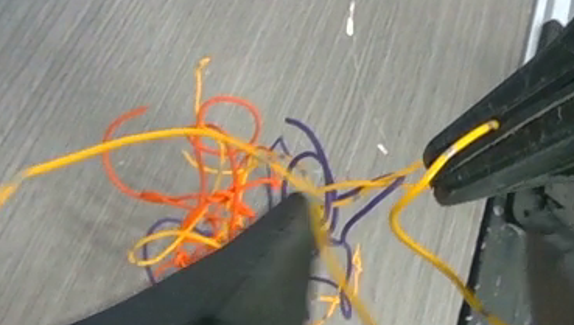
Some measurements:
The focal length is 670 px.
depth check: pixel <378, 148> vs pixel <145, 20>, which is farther pixel <378, 148>
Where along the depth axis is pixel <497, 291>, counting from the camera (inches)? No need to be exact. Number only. 18
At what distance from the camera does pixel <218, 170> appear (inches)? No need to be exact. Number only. 15
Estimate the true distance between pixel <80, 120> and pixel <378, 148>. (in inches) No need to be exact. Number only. 7
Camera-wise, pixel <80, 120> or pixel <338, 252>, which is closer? pixel <80, 120>
